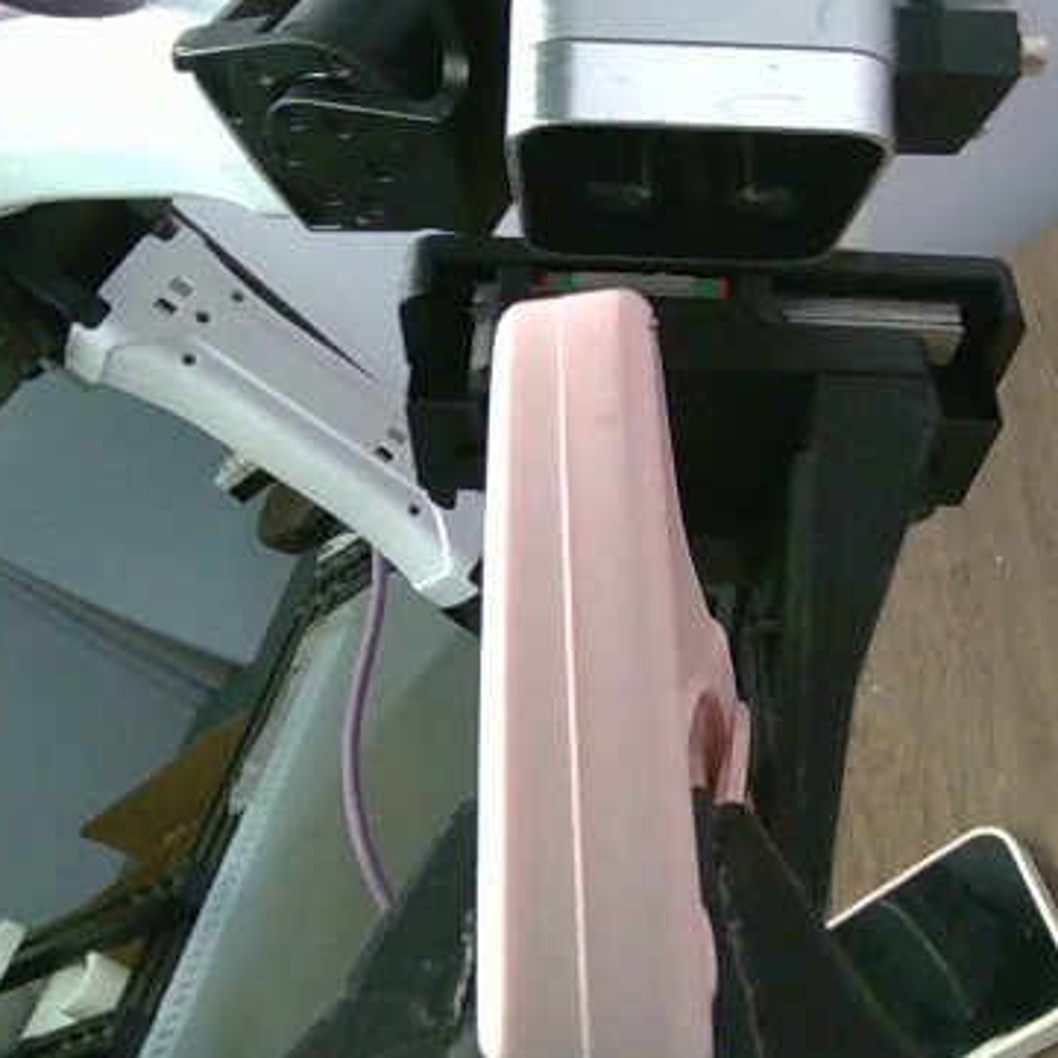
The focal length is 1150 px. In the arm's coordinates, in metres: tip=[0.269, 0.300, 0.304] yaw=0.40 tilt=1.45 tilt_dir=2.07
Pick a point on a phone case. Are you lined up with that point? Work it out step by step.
Phone case: at (578, 728)
Spot straight below the gripper: below the picture
Error right in the picture ≈ 0.016 m
Error up in the picture ≈ -0.012 m (as if seen from straight overhead; perspective puts the point's pixel above the landing spot)
Picture right, in the arm's axes = (cos(yaw), sin(yaw)) = (cos(0.40), sin(0.40)) = (0.921, 0.389)
Picture up, in the arm's axes = (-sin(yaw), cos(yaw)) = (-0.389, 0.921)
Move = error right · picture right + error up · picture up = 0.016 · (0.921, 0.389) + (-0.012) · (-0.389, 0.921) = (0.019, -0.005) m
Goal = tip + move = (0.269, 0.300) + (0.019, -0.005) = (0.288, 0.295) m
Distance to move = √(0.019² + (-0.005)²) = 0.01965 m
Lined up (within 0.02 m)? 0.01965 < 0.02, so yes
